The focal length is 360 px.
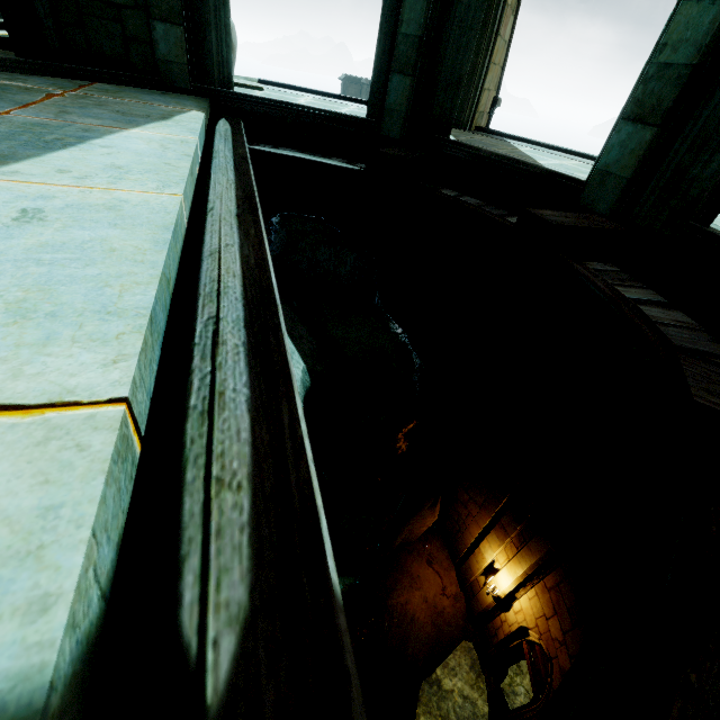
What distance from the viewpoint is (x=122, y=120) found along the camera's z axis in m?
3.25

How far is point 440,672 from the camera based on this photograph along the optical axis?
1077 centimetres

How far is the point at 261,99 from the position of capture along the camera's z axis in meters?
5.56

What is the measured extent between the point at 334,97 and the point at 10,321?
31.5 feet

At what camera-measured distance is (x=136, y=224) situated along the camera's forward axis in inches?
64.9

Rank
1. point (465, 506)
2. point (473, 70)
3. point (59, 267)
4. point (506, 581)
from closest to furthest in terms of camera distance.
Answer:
point (59, 267)
point (473, 70)
point (506, 581)
point (465, 506)

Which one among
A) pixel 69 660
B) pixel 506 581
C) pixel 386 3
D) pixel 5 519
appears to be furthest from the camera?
pixel 506 581

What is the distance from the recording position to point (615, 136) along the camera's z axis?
334cm

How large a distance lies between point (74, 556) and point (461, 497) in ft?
40.1

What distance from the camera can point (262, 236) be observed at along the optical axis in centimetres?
220

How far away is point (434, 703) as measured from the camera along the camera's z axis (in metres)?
10.2

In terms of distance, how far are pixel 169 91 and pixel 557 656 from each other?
1304 centimetres

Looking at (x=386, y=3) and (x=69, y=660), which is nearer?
(x=69, y=660)

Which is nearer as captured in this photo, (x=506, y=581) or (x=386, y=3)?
(x=386, y=3)

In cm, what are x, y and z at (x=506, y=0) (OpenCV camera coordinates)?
(261, -639, 640)

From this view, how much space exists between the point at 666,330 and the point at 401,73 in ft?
15.0

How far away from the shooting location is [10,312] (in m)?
1.05

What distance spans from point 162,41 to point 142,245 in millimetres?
5395

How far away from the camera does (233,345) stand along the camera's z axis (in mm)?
1367

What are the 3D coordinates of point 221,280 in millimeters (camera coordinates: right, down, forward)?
(-664, -379, 1721)

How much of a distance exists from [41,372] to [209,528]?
0.58m

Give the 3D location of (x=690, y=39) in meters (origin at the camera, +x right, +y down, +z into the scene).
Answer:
(2.54, -2.46, 2.77)

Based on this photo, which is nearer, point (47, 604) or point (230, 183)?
point (47, 604)
